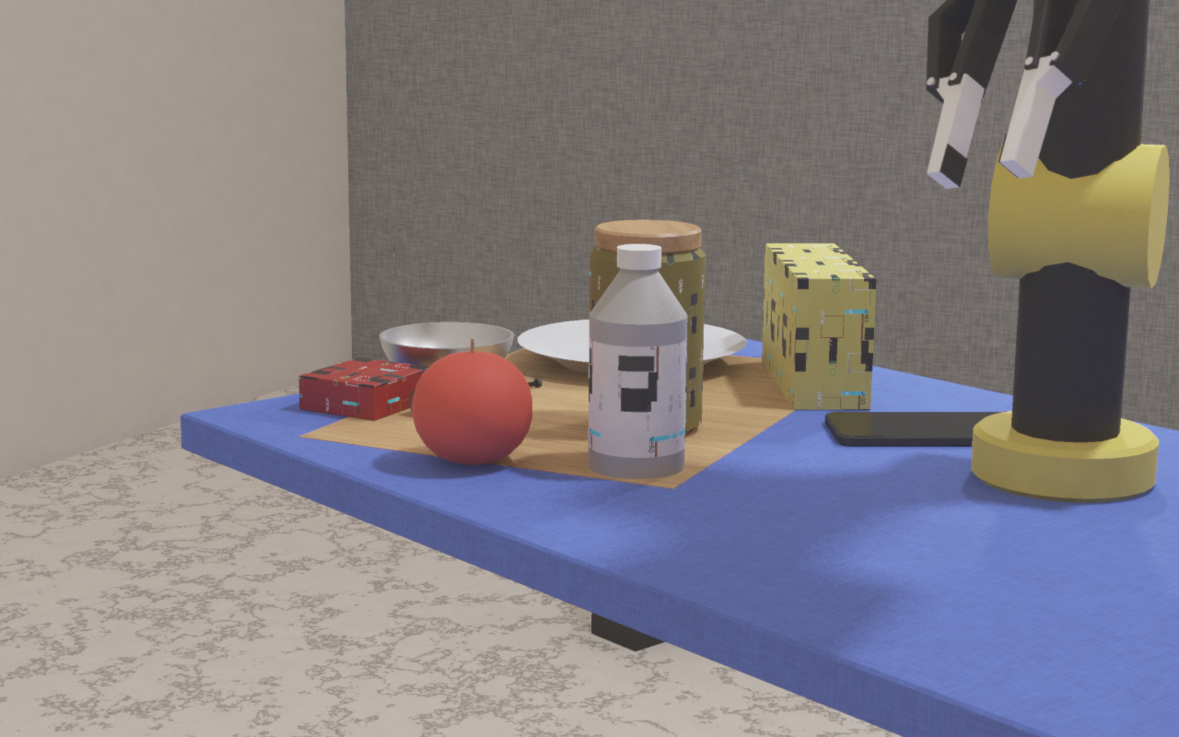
Question: quick q: the bottle near x=637, y=372 under 2.3 meters from the cam? True or false?
Answer: true

Question: Looking at this photo, what's the depth of the box near x=359, y=388 (m)?
Answer: Looks like 1.4 meters.

Question: The phone near x=904, y=428 closer than point x=1006, y=391? True or false?
Answer: true

Question: Give me the range from the camera to point x=1, y=231. Report lengths in m.
Answer: 4.5 meters, roughly.

